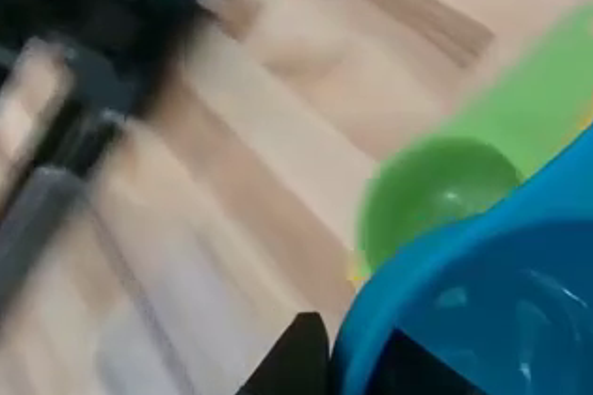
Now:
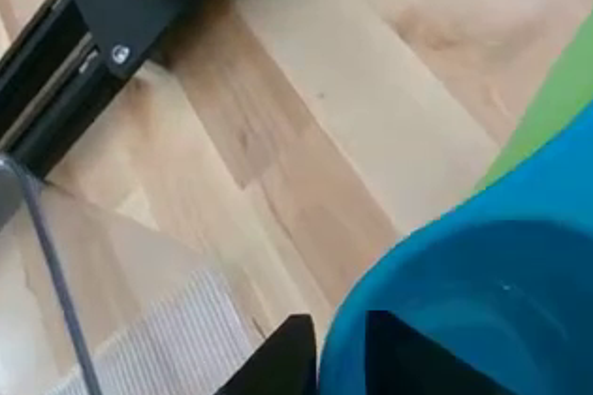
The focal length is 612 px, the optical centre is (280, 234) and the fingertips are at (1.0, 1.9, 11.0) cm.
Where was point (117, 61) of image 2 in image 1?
[108, 119]
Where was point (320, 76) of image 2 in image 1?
[235, 107]
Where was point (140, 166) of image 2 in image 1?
[133, 185]
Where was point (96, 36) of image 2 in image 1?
[92, 105]
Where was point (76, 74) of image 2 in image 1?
[79, 133]
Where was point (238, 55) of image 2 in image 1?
[186, 104]
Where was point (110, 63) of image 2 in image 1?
[104, 121]
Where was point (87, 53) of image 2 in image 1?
[85, 119]
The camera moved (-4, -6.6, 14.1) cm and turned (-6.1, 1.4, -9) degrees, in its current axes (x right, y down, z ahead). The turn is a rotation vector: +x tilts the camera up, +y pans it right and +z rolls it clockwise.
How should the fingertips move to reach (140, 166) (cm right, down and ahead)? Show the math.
Same point in image 1: (133, 185)
Lens distortion: small
Without the rotation = (133, 185) rotated by (6.1, -1.4, 9) degrees = (129, 94)
Shift in y = 94 − 166 = -72 px
Pixels from centre = 94 − 234 = -140 px
Depth = (focal length × move down − pixels from centre × move ahead) / shift = (612 × (-6.6) − (-140) × 14.1) / (-72) = (-4039.2 − (-1974)) / (-72) = -2065.2 / (-72) = 28.7 cm
Right of the camera = (x − centre x) × depth / focal length = (140 − 280) × 28.7 / 612 = -6.6 cm
Down from the camera = (y − centre y) × depth / focal length = (166 − 234) × 28.7 / 612 = -3.2 cm
Offset = (right, down, depth) − fingertips = (-6.6, -3.2, 28.7) − (1.0, 1.9, 11.0) = (-7.6, -5.1, 17.7) cm
Between the fingers? no
